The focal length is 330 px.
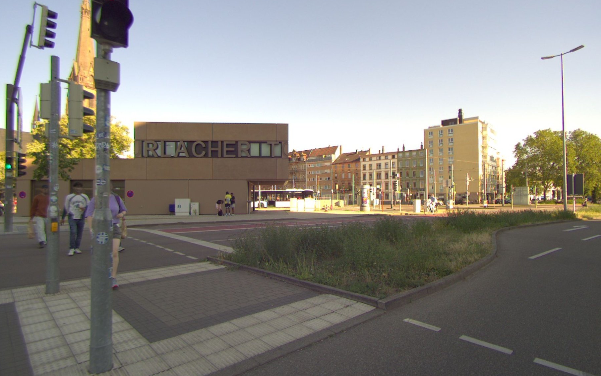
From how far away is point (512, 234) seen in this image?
1255 centimetres

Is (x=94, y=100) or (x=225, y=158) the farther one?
(x=225, y=158)

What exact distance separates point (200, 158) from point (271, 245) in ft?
73.3

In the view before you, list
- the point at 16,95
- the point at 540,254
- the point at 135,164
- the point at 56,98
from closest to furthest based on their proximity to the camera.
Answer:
the point at 56,98 < the point at 540,254 < the point at 16,95 < the point at 135,164

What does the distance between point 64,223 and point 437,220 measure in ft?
45.0

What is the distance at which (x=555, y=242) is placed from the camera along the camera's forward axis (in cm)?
1057

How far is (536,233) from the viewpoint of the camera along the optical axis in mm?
12657

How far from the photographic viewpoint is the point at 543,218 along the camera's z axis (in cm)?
1939

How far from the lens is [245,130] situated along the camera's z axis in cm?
2792

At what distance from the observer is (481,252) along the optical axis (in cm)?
793

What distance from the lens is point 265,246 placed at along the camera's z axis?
6.99 meters

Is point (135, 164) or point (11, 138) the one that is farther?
point (135, 164)

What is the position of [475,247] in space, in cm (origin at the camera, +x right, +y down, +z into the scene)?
(444, 146, 826)

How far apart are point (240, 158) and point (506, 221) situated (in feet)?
64.6

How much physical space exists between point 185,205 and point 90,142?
83.3 ft

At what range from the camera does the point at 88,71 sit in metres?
2.64

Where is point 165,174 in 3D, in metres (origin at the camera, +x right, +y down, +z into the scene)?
(-11.32, -1.13, 27.31)

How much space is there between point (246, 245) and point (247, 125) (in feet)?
70.6

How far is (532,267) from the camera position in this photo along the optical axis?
6783 mm

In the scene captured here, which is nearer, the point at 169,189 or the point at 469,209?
the point at 469,209

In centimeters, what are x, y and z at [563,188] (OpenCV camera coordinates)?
(2143, 9, 2659)

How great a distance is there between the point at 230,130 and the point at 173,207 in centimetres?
779

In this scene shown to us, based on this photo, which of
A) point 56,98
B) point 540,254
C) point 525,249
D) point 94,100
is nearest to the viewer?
point 94,100
